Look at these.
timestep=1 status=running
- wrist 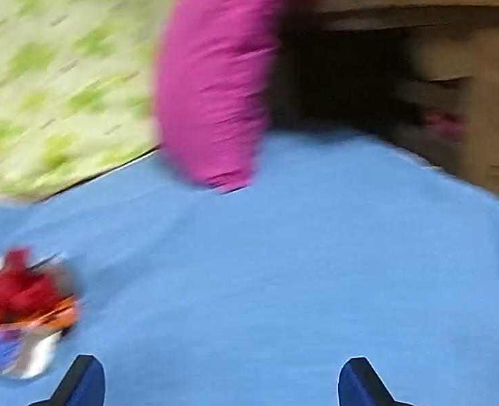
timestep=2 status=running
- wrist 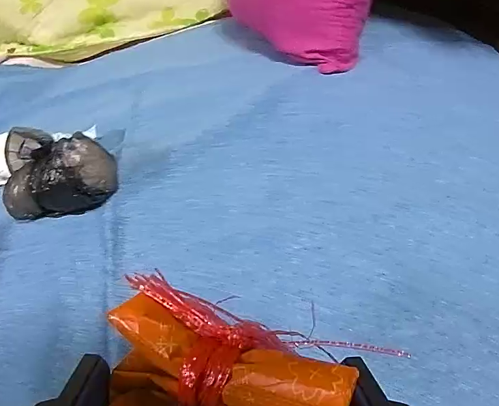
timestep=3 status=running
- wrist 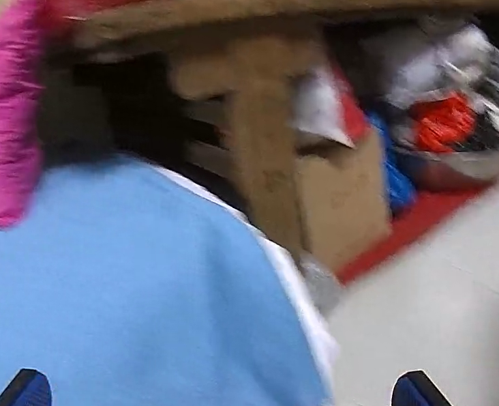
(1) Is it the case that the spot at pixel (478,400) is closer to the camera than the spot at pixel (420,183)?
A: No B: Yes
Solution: B
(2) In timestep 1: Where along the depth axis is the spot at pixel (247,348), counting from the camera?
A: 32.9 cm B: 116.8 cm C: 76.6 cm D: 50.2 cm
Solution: A
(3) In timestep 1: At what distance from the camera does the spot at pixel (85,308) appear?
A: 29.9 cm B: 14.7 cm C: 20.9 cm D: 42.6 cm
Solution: D
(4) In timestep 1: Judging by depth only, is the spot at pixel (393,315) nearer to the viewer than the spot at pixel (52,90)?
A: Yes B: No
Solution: A
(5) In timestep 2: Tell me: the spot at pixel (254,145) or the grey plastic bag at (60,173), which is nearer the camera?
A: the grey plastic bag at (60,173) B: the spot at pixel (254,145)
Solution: A
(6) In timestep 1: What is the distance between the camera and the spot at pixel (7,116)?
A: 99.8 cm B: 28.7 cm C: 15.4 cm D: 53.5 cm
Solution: A
